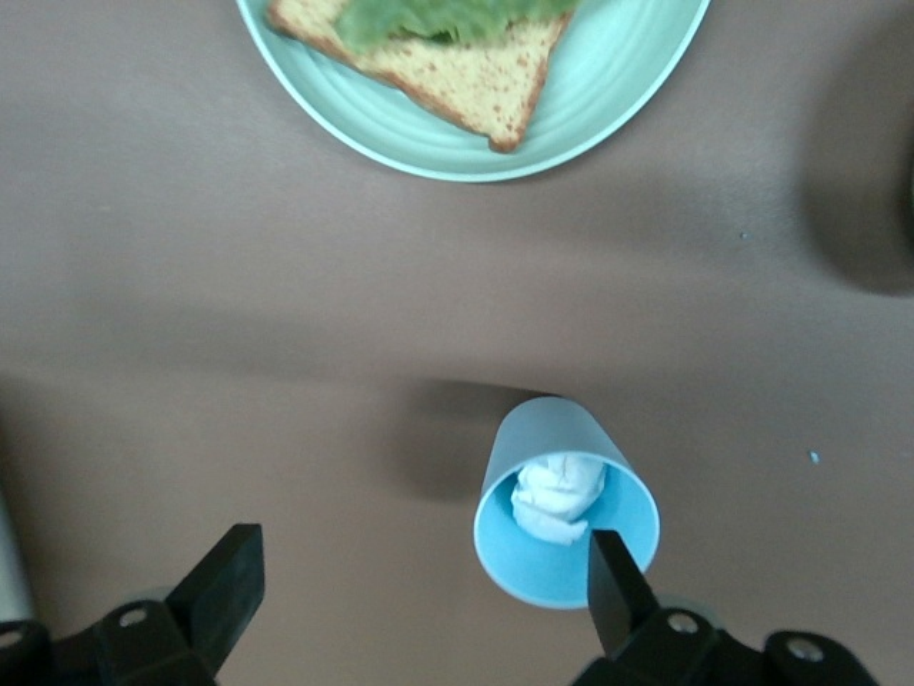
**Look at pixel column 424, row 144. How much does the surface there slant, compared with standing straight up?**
63°

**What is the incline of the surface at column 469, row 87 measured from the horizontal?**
1°

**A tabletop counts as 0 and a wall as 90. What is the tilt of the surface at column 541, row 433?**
84°

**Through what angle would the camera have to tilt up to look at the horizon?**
72°

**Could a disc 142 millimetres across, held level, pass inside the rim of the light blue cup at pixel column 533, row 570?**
No

